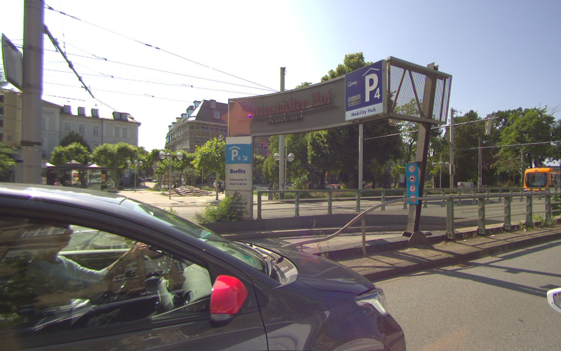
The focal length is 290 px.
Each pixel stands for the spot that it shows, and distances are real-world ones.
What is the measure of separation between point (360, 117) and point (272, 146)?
145 ft

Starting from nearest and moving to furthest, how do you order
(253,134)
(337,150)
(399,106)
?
(399,106) < (253,134) < (337,150)

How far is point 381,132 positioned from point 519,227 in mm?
20710

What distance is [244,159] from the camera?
8.91 m

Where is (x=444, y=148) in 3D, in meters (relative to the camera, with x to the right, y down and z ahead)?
(24.44, -4.19, 43.36)

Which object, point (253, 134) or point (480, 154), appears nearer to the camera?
point (253, 134)

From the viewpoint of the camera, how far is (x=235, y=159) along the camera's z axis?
902 centimetres

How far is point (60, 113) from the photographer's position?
57457 mm

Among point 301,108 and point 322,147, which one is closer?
point 301,108

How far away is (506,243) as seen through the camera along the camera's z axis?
7.18 meters

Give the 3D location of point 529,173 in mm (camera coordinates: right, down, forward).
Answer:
(30134, -500, 35111)

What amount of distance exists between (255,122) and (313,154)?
22724 millimetres

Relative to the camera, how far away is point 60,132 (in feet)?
189

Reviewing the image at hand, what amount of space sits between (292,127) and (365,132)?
23092mm

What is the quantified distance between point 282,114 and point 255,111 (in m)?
0.94

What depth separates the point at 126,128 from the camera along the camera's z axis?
211ft

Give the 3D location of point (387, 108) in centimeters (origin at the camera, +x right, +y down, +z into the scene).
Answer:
(223, -141, 614)

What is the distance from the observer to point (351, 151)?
30.1 m

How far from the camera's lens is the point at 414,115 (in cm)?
643

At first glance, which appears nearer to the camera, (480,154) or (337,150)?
(337,150)

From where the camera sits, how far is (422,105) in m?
6.72

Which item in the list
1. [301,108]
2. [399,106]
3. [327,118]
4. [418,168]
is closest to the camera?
[399,106]

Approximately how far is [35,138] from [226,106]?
488 cm
